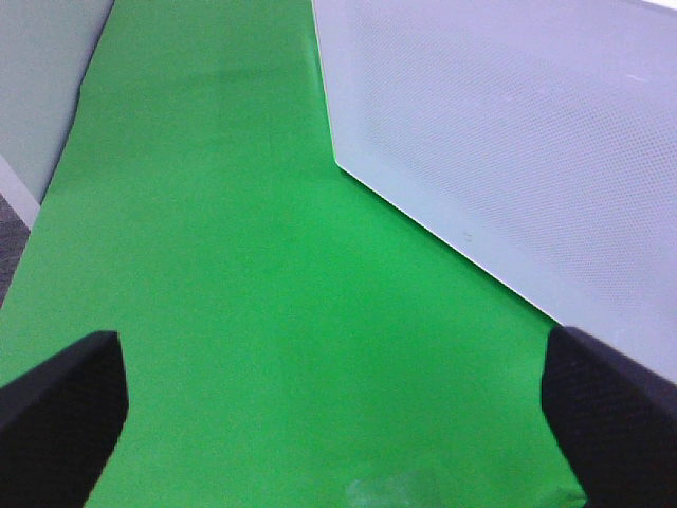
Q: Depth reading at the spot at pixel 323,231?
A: 50cm
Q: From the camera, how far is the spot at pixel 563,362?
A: 11cm
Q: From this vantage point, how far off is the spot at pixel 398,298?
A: 44cm
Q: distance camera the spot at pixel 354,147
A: 50cm
